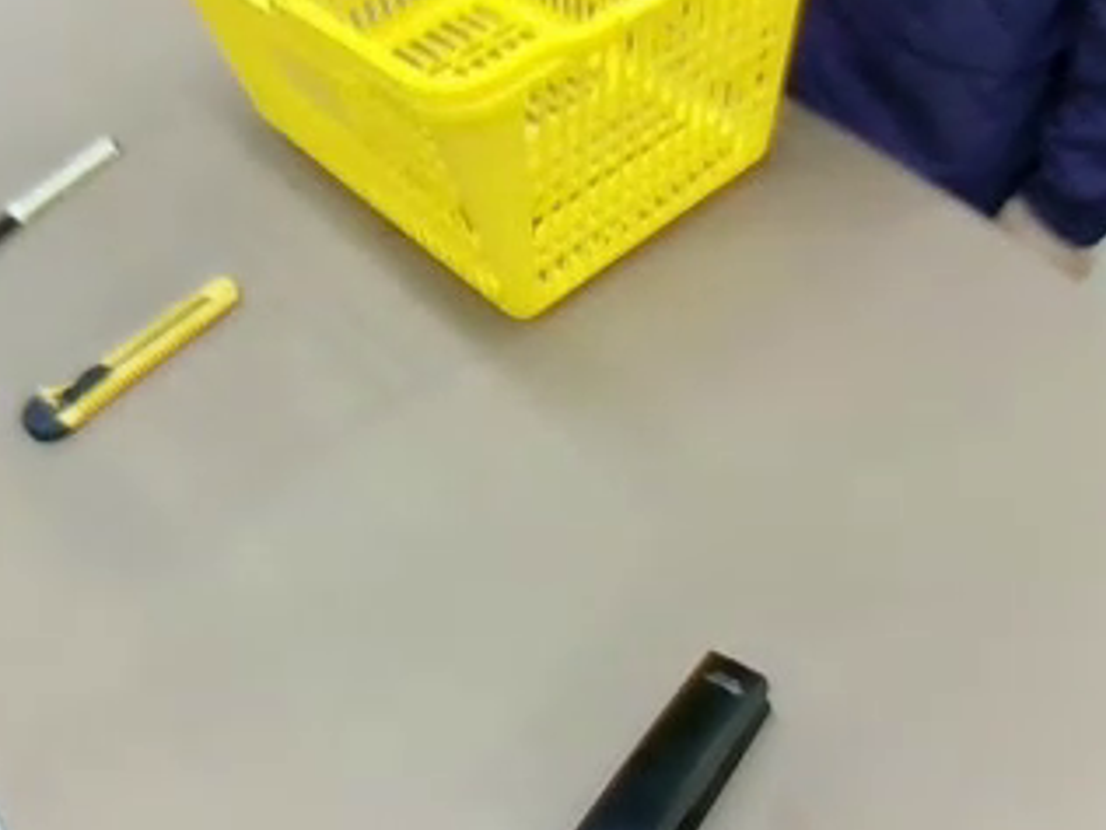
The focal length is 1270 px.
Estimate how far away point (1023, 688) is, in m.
0.507
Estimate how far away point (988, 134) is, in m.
0.777
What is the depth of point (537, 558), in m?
0.589
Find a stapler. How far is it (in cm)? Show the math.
Position in the image: (666, 793)
Edges: (622, 767), (702, 818)
Size in the image = sqrt((702 - 622)^2 + (818 - 767)^2) = 95 px
True size: about 3.7 cm
Distance from the camera = focal length * true size / size in the image = 1270 * 3.7 / 95 = 49.5 cm
